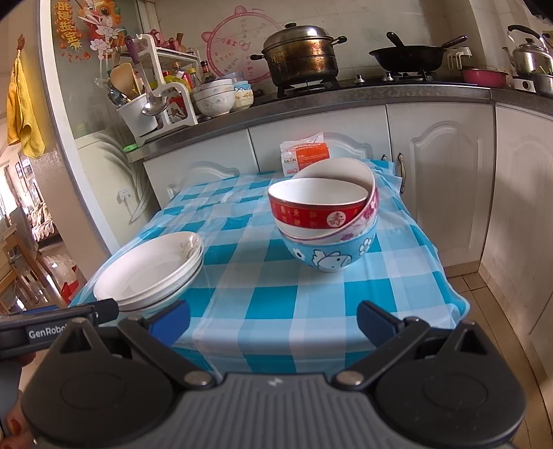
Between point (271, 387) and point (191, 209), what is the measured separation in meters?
0.612

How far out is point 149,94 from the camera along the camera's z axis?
610 mm

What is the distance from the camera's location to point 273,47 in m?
0.681

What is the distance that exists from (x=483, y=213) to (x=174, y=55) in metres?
1.245

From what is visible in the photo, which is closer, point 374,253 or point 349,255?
point 349,255

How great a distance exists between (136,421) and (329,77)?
0.969 meters

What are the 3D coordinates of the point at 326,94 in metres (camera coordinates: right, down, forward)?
(0.133, -0.384, 0.582)

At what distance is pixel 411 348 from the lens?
67 millimetres

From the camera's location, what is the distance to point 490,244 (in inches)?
28.66

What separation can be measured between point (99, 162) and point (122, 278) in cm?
56.8

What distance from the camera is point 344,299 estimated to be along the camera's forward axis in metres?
0.267

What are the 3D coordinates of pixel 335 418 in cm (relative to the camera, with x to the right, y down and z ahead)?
(1.2, 3.6, 4.3)

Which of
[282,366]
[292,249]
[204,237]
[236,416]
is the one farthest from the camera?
[204,237]

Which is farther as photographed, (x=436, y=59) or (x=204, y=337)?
(x=436, y=59)

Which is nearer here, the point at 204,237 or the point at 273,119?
the point at 204,237

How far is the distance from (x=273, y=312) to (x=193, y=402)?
9.16 inches

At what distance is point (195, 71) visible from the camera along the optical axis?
0.842 m

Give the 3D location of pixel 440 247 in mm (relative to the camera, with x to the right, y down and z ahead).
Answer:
(608, 21, 811)

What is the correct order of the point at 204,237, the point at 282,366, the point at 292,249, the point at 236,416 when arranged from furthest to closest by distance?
the point at 204,237 → the point at 292,249 → the point at 282,366 → the point at 236,416

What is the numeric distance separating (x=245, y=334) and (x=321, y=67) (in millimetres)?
820

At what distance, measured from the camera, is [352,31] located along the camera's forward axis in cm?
83.2

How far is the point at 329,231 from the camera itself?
244 millimetres

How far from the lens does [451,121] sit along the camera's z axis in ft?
1.877
